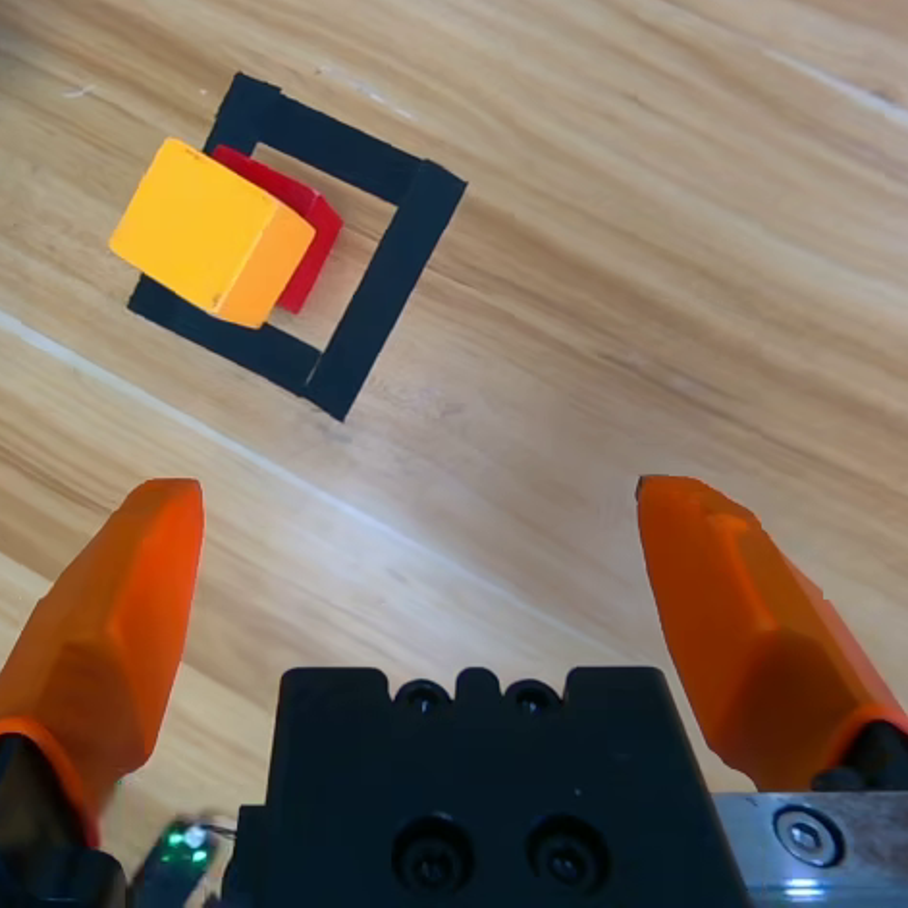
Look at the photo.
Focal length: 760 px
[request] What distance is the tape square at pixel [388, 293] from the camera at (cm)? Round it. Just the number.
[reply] 29
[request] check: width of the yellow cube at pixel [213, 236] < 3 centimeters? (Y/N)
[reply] N
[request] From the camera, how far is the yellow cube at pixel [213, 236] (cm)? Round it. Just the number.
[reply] 22
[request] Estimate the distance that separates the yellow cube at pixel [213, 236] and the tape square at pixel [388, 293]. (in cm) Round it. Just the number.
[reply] 9
